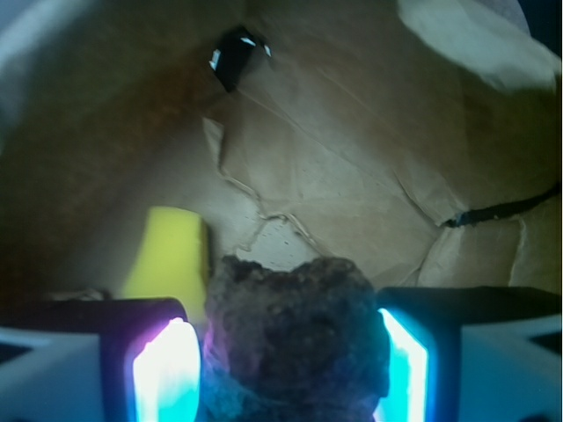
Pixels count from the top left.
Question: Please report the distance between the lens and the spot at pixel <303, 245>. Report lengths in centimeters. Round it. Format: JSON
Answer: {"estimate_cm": 18}

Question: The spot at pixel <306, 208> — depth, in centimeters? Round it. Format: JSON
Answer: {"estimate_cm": 18}

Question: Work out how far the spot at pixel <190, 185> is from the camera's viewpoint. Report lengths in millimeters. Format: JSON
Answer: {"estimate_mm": 185}

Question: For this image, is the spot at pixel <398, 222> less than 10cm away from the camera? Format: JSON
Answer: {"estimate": false}

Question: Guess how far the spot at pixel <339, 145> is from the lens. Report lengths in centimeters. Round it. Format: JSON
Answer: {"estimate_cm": 18}

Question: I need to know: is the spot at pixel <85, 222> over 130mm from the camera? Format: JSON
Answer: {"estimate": true}

